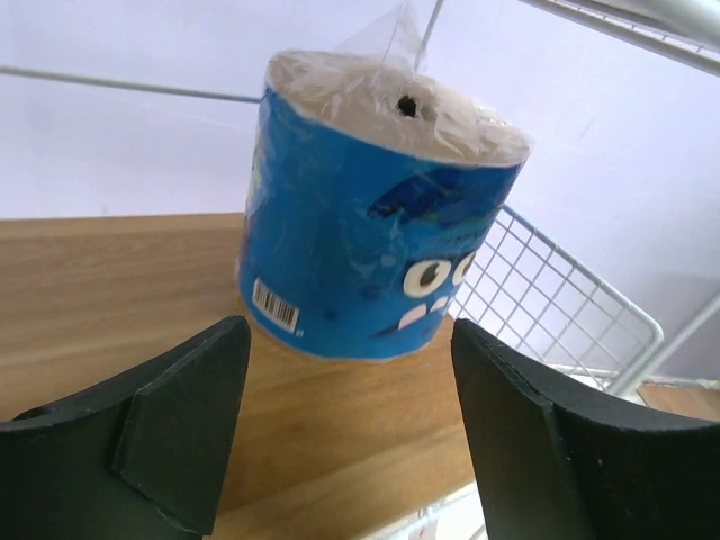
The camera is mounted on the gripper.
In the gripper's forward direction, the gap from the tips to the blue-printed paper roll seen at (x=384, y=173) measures 3 centimeters.
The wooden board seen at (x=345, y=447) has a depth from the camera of 16 centimeters.
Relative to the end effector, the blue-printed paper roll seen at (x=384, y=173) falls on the right.
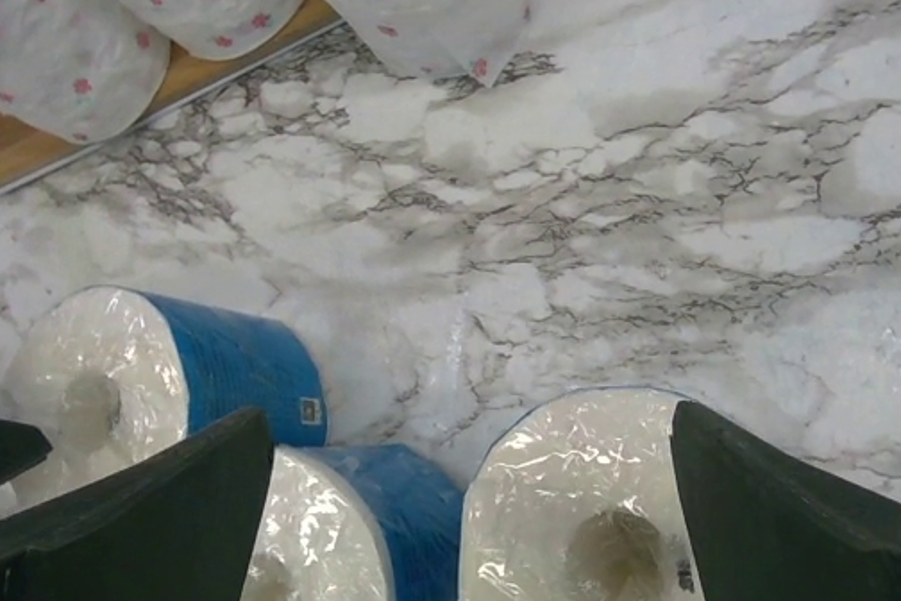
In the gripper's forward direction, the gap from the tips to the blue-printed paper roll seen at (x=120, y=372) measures 9 centimeters.
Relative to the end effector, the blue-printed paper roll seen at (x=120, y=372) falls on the left.
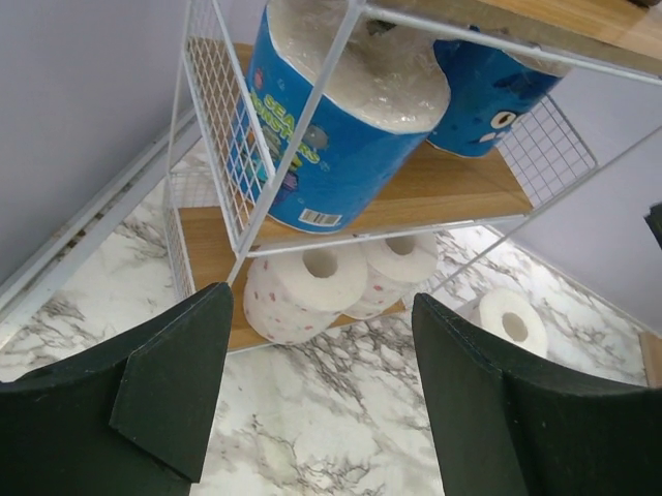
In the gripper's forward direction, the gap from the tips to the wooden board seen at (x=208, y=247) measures 25 centimeters.
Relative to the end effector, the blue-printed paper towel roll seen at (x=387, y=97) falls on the right.
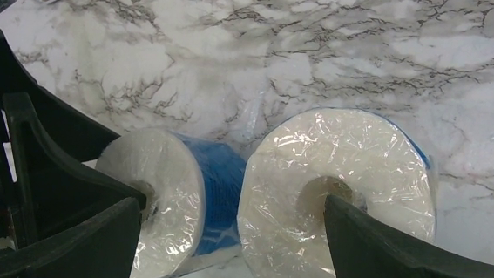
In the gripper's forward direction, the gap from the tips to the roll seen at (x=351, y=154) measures 4 centimeters.
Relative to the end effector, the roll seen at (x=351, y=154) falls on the right.
